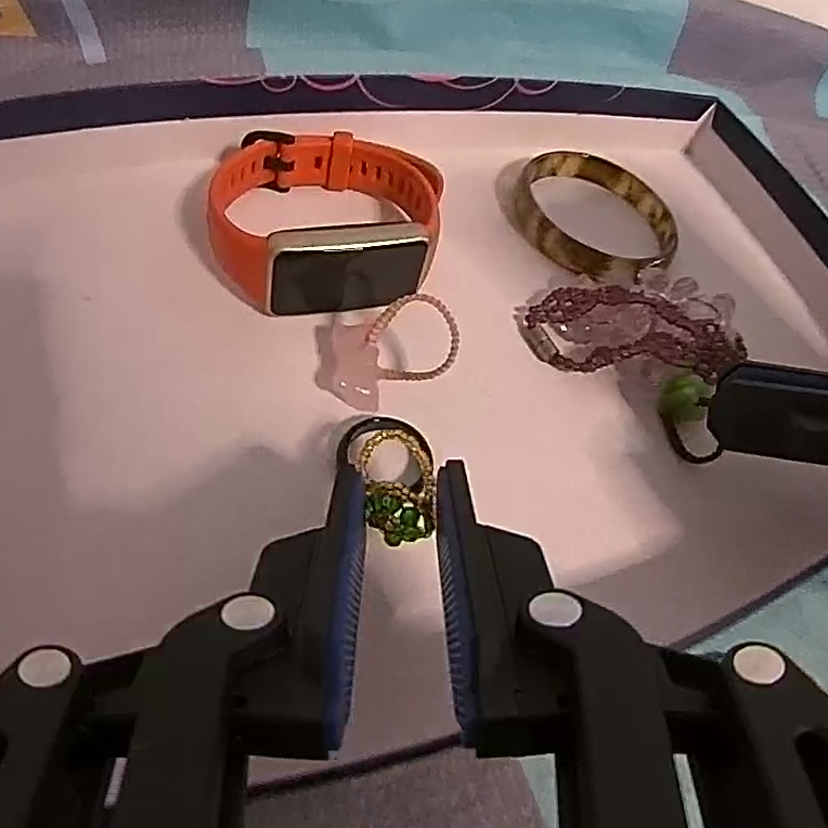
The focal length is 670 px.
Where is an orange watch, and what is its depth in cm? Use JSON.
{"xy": [374, 263], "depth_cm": 17.0}
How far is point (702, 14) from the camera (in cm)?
35.0
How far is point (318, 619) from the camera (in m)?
0.080
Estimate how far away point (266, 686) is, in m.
0.069
